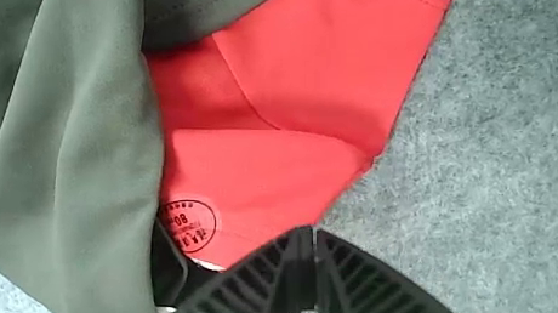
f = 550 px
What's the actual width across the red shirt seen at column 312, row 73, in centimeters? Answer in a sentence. The red shirt seen at column 312, row 73 measures 8.2 centimeters across.
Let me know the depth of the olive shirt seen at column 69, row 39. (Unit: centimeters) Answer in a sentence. From where the picture was taken, the olive shirt seen at column 69, row 39 is about 20.2 centimeters away.
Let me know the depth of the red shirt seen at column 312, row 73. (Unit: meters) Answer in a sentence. The camera sees the red shirt seen at column 312, row 73 at a depth of 0.236 meters.
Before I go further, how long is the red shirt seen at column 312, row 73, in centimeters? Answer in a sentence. Physically, the red shirt seen at column 312, row 73 is about 13.4 centimeters in length.
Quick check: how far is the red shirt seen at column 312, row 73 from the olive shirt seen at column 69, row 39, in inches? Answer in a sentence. The red shirt seen at column 312, row 73 and the olive shirt seen at column 69, row 39 are 3.7 inches apart.
